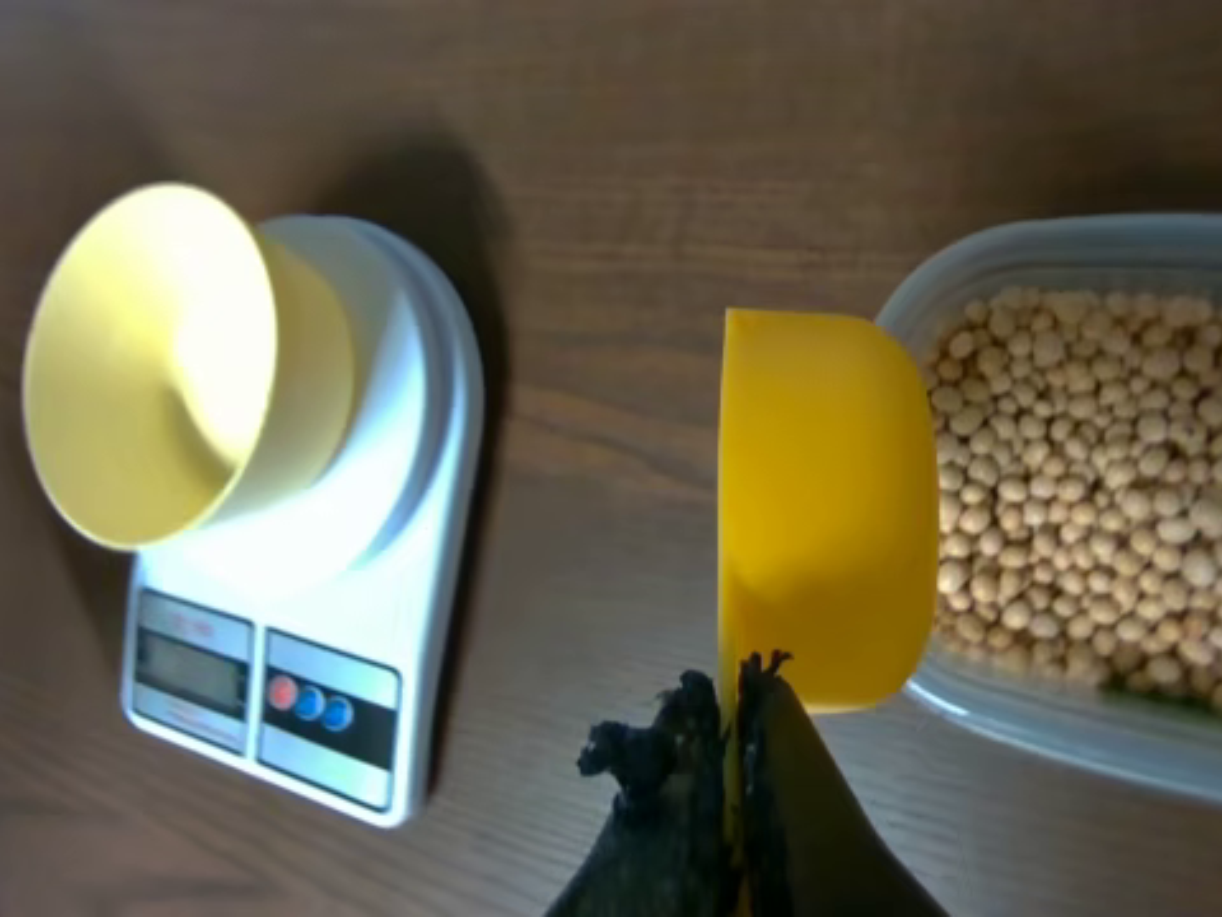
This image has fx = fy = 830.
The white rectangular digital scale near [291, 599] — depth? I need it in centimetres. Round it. 31 centimetres from the camera.
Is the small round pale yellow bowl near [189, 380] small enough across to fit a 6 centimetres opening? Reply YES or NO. NO
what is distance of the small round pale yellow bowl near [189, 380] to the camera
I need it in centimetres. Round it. Depth: 32 centimetres.
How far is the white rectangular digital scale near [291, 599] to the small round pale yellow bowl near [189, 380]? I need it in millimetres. Around 94 millimetres, point to point.
